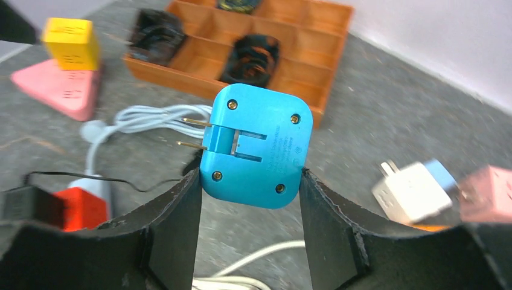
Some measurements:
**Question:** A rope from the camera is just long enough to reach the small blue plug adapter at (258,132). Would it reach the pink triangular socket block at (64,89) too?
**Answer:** no

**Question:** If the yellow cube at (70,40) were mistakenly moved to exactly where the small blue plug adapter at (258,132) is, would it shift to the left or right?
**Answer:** right

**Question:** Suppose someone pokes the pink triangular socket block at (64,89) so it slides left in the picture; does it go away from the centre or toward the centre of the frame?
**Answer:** away from the centre

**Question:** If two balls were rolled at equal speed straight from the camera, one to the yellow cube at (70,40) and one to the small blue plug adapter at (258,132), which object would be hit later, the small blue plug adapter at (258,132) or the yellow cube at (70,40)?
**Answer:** the yellow cube

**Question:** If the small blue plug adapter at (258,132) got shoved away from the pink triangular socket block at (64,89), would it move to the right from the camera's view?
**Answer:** yes

